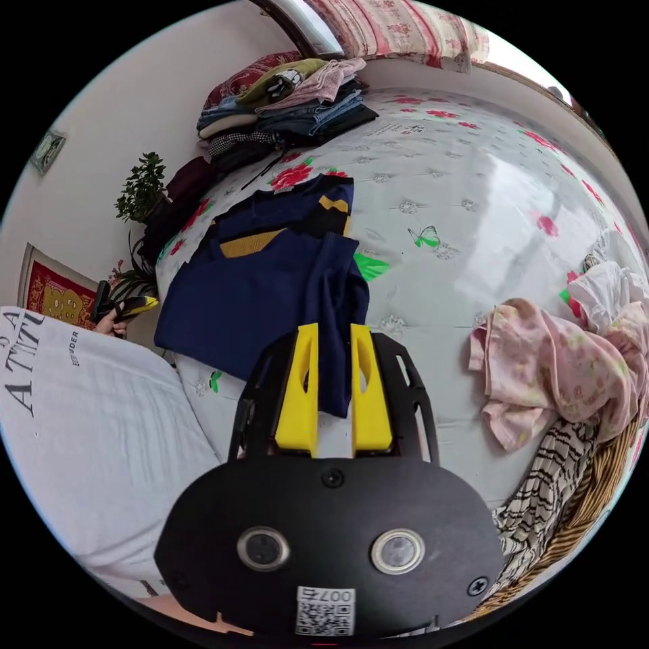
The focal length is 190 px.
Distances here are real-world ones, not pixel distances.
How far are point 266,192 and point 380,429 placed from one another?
0.793 m

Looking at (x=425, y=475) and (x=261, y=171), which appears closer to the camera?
(x=425, y=475)

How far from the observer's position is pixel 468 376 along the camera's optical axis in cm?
22.9

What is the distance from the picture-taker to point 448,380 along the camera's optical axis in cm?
23.9

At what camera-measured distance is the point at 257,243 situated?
0.466 metres

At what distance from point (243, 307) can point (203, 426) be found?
0.296 m

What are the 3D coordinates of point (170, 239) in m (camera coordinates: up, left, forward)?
(0.557, 0.938, 0.832)

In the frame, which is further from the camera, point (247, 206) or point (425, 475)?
point (247, 206)

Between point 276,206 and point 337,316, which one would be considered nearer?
point 337,316

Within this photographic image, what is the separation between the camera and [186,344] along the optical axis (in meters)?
0.426

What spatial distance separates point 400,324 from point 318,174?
23.40 inches

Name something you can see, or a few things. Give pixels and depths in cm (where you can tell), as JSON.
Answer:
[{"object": "long sleeve", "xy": [257, 291], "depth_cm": 40.4}, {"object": "wicker basket", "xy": [602, 487]}, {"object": "plant", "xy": [142, 189]}]

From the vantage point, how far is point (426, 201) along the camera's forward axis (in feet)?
1.130

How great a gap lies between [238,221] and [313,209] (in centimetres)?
31.2

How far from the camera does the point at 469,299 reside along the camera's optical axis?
259 mm

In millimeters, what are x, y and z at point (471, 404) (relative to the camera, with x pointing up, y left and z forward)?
(-104, -212, 217)

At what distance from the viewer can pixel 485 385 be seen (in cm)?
21.6

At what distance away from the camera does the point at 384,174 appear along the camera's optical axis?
41.6cm
